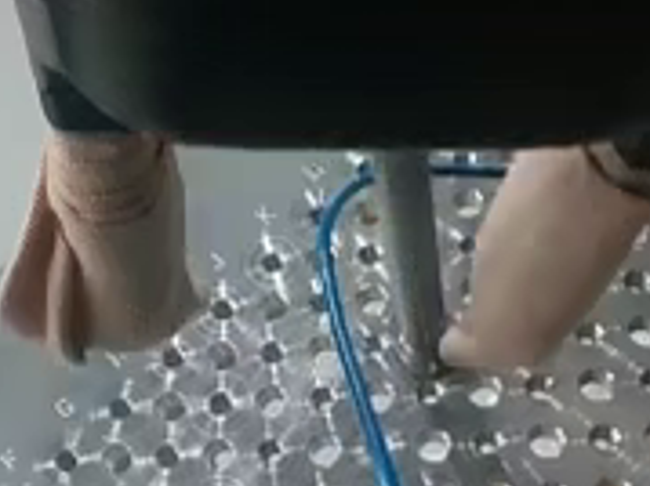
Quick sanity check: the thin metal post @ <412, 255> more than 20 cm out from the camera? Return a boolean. true
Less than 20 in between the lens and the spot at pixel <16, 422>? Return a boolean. true
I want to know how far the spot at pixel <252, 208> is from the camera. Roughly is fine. That's 33 cm.
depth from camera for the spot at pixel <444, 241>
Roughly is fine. Around 31 cm.
